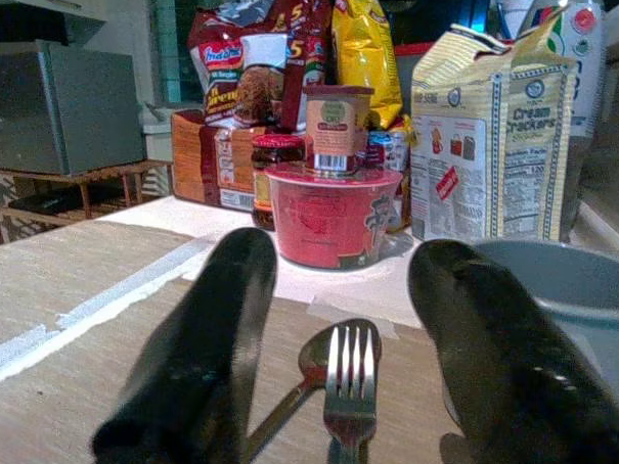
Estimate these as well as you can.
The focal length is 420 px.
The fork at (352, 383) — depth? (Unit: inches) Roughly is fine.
roughly 8 inches

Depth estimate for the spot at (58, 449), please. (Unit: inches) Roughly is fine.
roughly 7 inches

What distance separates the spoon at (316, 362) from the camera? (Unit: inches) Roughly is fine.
roughly 9 inches

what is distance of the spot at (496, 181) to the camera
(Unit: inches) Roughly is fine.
roughly 13 inches

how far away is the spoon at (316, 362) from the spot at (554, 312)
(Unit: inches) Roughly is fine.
roughly 5 inches

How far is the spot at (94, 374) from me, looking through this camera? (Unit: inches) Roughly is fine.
roughly 9 inches

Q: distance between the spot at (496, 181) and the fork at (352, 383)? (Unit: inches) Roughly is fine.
roughly 8 inches

